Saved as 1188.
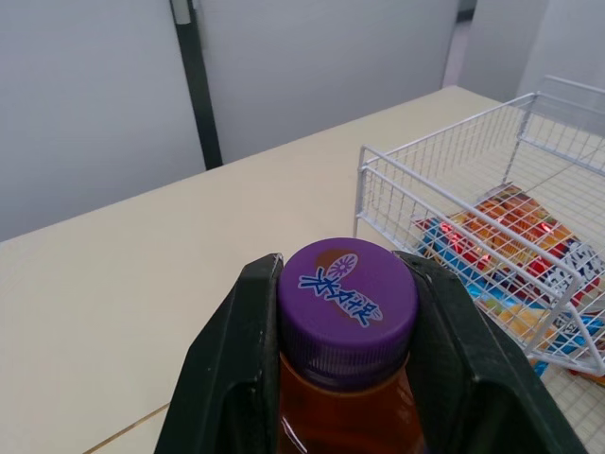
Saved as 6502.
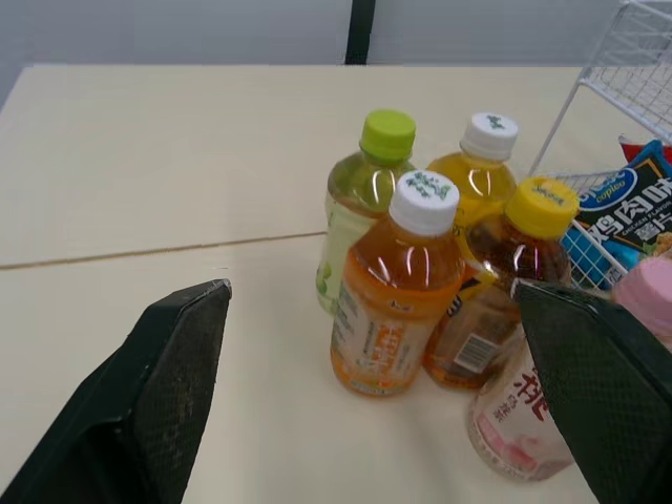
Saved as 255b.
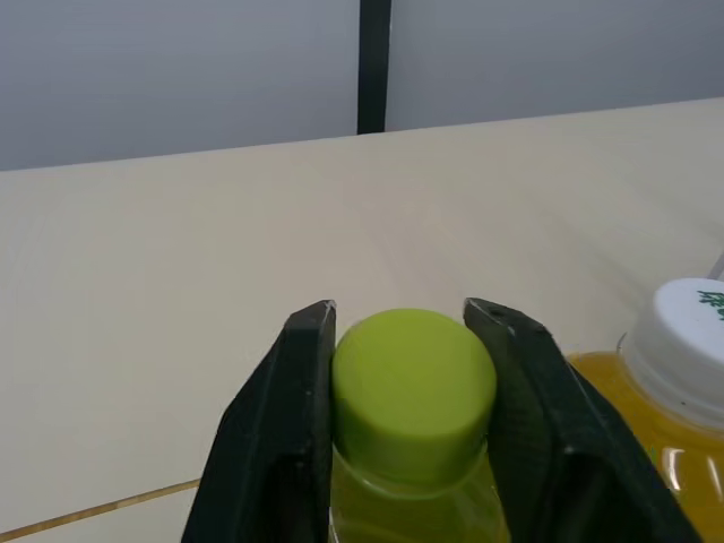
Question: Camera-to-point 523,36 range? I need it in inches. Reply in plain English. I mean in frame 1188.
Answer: Somewhere near 34.1in.

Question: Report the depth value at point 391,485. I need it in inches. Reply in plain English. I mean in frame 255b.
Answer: Looks like 2.9in.

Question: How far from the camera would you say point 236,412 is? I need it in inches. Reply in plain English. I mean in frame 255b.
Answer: I'd estimate 2.5in.

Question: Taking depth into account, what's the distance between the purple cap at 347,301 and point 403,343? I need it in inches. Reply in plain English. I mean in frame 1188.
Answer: Straight line: 0.5in.

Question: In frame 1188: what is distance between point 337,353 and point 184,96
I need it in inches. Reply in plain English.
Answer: Around 30.2in, point to point.

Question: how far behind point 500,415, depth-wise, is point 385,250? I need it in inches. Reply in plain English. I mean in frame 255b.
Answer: Around 11.5in deeper.

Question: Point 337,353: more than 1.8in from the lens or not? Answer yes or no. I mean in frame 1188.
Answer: yes

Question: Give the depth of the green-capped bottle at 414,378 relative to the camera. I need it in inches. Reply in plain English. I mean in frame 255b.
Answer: Its depth is about 2.9in.

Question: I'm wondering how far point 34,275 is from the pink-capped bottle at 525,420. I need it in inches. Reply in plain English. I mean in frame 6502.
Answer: About 14.1in, straight-line.

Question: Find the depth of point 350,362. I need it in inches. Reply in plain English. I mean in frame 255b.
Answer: It's about 3.0in away.

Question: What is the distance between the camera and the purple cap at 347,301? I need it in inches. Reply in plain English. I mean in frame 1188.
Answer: I'd say 3.0in.

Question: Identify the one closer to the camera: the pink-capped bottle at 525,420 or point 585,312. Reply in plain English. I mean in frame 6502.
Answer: It looks like point 585,312 is nearer.

